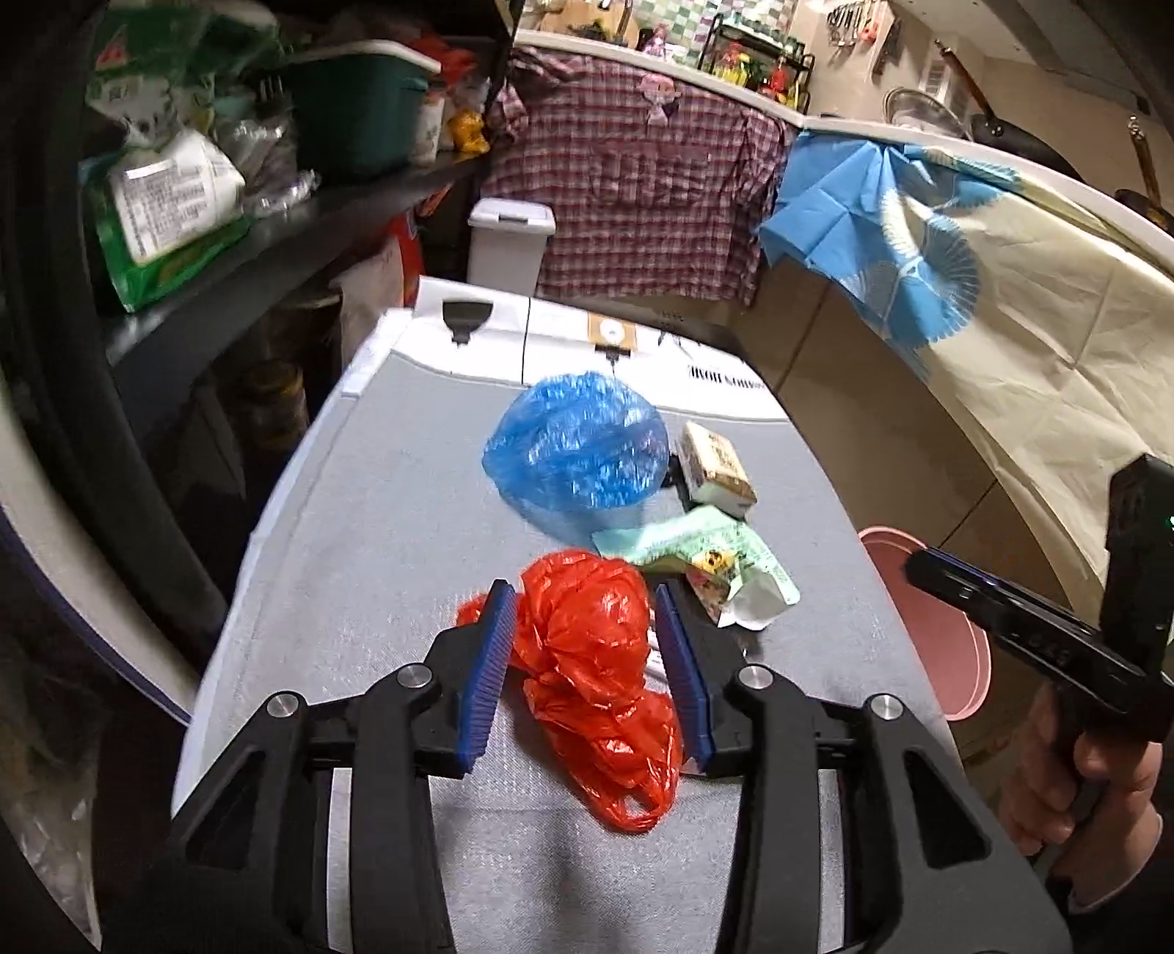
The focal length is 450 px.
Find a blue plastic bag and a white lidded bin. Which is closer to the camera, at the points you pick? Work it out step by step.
Blue plastic bag: at (580, 448), depth ≈ 29.0 cm
White lidded bin: at (511, 242), depth ≈ 89.0 cm
Compare the depths: 29.0 < 89.0
Closer to the camera: blue plastic bag
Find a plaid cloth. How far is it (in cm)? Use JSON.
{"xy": [646, 169], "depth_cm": 96.6}
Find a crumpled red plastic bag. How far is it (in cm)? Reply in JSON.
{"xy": [595, 661], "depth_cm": 16.1}
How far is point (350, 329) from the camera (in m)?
0.515
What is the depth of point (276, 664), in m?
0.172
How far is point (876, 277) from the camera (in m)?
0.630
